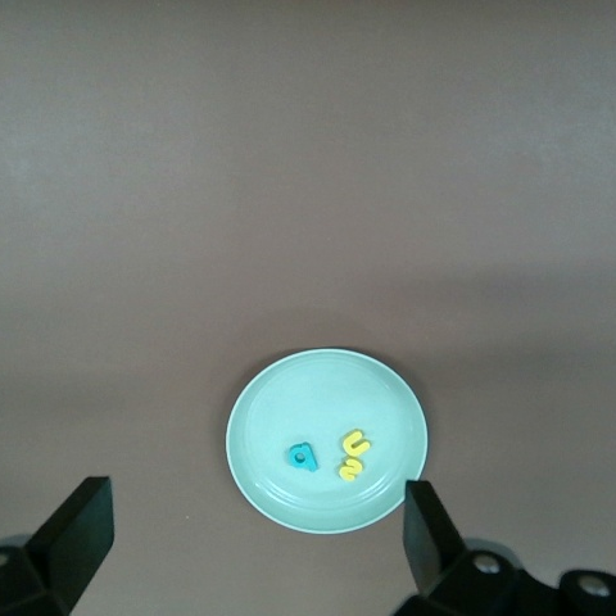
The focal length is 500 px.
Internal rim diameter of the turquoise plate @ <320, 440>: 7.4 in
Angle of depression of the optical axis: 78°
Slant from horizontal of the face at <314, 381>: 4°
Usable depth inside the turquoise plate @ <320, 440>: 0.8 in
